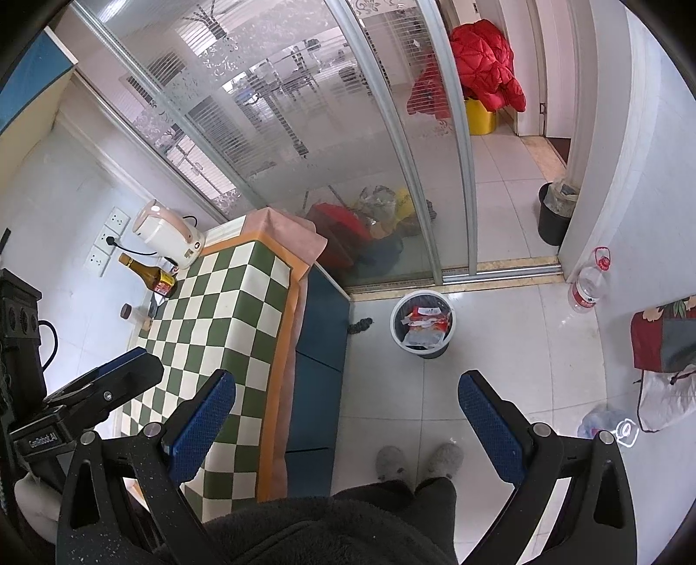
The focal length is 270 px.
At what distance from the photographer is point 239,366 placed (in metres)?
0.586

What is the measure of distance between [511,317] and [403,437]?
0.714 m

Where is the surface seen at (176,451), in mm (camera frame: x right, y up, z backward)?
(-55, -51, -63)

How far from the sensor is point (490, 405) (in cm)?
8.5

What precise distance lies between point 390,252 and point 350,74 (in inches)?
29.47

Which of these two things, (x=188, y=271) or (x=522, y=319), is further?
(x=522, y=319)

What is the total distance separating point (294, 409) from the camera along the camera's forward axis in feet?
2.614

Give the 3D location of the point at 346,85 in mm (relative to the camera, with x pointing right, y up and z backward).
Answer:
(0, 488, -488)

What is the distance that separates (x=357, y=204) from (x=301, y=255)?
25.6 cm

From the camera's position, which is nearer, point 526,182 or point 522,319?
point 522,319

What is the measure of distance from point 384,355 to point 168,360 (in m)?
0.904

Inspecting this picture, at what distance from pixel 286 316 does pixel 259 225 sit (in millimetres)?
272

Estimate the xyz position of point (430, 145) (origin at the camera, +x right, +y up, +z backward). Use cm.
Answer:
(23.7, 41.9, -64.6)

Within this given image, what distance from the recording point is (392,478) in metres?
0.879

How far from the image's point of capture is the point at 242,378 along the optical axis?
58.8 centimetres

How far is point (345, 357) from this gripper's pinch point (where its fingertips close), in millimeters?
1184

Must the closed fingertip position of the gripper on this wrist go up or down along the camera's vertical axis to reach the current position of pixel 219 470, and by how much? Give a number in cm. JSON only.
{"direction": "down", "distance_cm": 37.1}

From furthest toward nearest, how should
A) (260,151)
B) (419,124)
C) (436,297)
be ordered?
(436,297) → (260,151) → (419,124)

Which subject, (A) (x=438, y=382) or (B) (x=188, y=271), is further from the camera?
(A) (x=438, y=382)

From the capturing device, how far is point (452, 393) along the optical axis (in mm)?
1017

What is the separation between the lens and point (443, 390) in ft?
3.410

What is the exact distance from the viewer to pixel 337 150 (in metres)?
0.676

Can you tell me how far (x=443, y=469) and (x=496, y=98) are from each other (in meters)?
1.929

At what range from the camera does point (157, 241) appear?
0.682 meters

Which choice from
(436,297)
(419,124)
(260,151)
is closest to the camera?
(419,124)

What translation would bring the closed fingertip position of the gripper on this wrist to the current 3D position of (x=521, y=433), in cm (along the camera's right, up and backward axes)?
(5.8, -1.0, 6.2)

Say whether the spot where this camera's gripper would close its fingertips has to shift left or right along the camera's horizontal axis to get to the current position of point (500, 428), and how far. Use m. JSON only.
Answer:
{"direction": "right", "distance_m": 0.054}
